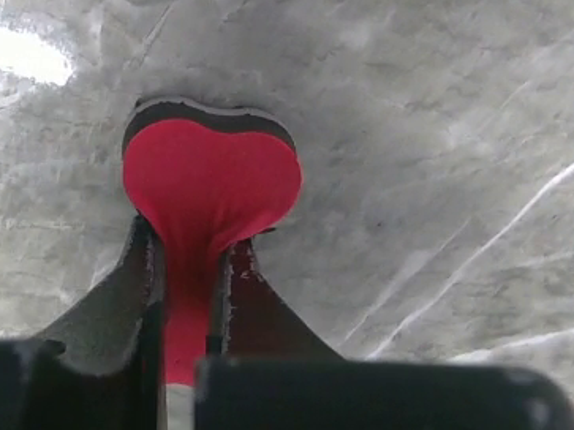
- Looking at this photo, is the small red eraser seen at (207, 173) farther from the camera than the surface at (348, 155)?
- Nope.
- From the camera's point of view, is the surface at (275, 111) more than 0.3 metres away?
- Nope.
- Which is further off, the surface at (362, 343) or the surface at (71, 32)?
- The surface at (362, 343).
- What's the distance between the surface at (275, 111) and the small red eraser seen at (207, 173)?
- 0.029 metres.
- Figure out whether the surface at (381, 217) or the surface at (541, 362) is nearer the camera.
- The surface at (381, 217).
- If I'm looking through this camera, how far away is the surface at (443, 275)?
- 0.176 metres.
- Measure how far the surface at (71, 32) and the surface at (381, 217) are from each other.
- 0.088 metres.
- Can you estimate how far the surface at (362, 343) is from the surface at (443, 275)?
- 0.030 metres.
